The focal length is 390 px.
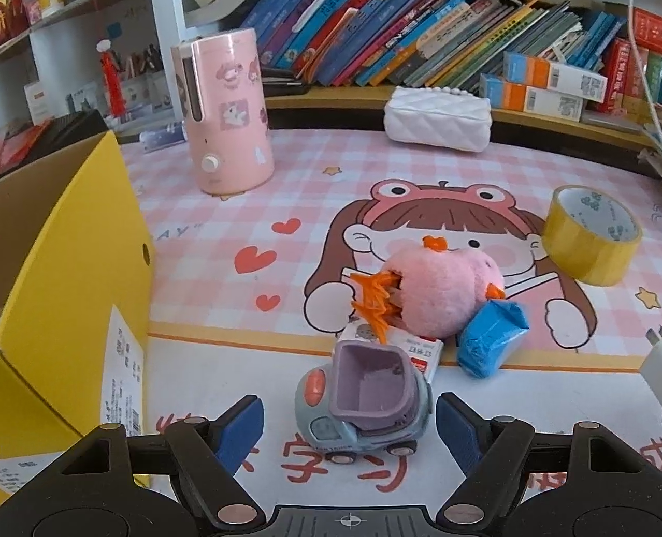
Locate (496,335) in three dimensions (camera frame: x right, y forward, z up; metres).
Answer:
(0.084, 0.182, -0.033)

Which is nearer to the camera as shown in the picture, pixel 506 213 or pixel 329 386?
pixel 329 386

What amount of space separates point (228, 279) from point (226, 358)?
0.236ft

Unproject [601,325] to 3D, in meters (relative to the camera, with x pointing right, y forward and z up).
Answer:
(0.183, 0.215, -0.034)

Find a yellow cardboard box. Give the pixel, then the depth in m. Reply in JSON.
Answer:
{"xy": [87, 282], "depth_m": 0.164}

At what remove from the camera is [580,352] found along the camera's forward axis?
0.200m

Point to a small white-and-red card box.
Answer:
(415, 355)

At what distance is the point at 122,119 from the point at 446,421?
0.767 m

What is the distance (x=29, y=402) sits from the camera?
0.099m

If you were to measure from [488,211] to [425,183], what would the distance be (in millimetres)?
72

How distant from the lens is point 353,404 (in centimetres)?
14.7

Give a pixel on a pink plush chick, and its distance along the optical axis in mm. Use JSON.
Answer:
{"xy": [441, 290], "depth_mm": 191}

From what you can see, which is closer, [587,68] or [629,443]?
[629,443]

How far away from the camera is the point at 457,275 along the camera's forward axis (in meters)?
0.194

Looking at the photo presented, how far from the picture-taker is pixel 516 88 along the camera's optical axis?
16.85 inches

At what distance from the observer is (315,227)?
31.6 centimetres

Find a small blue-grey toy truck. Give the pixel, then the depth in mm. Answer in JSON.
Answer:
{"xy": [363, 406], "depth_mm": 148}

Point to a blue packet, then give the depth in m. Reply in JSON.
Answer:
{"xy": [490, 337], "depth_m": 0.181}

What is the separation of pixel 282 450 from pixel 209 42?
0.313 metres

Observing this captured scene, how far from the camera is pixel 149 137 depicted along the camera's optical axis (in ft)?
1.650

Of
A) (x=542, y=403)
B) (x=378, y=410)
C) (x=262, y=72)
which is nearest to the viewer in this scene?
(x=378, y=410)

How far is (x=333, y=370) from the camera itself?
0.151 meters
